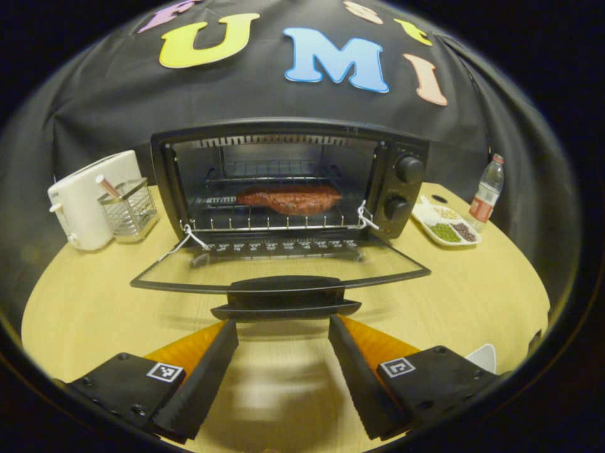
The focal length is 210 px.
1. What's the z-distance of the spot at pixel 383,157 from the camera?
Its depth is about 22.2 cm.
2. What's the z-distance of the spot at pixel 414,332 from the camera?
Its depth is about 17.8 cm.
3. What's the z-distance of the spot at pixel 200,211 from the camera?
Its depth is about 28.8 cm.
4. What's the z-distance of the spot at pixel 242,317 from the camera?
Its depth is about 12.4 cm.
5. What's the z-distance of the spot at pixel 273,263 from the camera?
Its depth is about 27.3 cm.
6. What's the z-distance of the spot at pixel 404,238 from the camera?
Its depth is about 34.2 cm.
